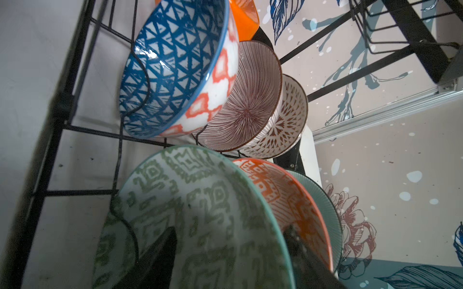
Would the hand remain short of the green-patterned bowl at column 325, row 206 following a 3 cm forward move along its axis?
yes

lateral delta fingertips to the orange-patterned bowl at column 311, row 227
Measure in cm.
6 cm to the right or so.

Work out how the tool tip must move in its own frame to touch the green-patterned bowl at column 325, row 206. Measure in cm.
It's 11 cm to the right, 5 cm down and 7 cm forward.

